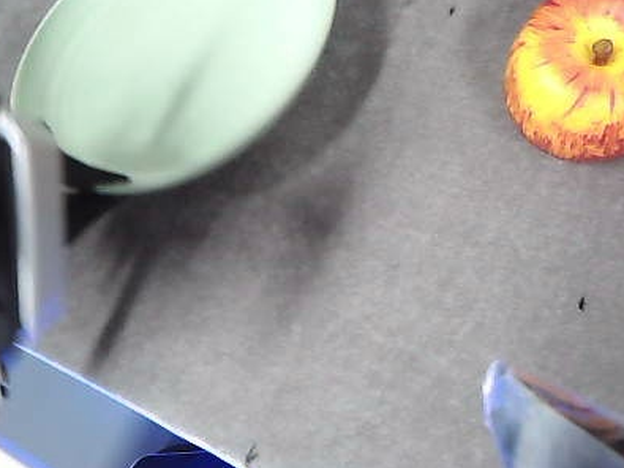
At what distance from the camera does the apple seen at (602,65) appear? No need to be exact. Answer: 0.29 m
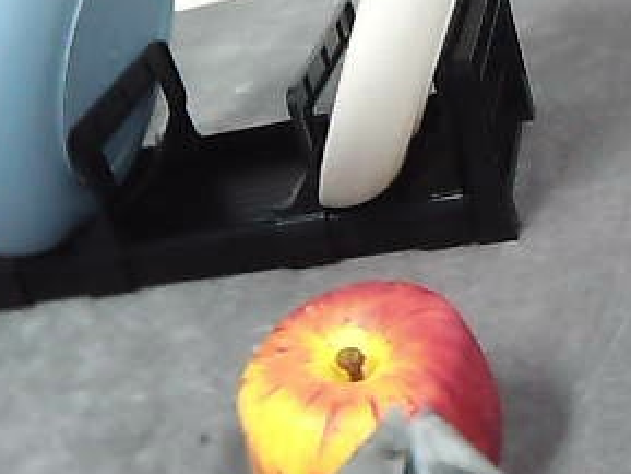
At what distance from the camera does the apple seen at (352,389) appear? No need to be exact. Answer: 0.25 m
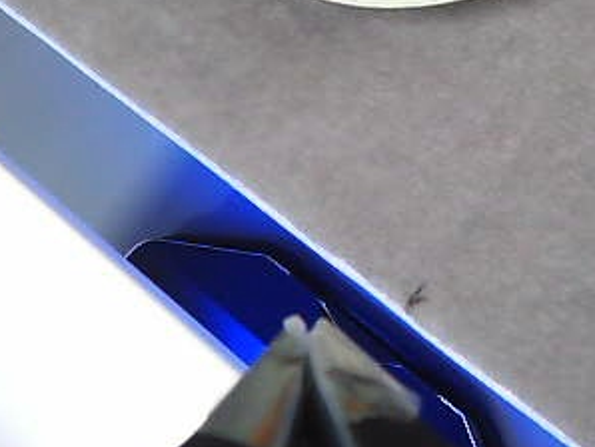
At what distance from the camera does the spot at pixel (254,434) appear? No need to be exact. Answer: 0.10 m
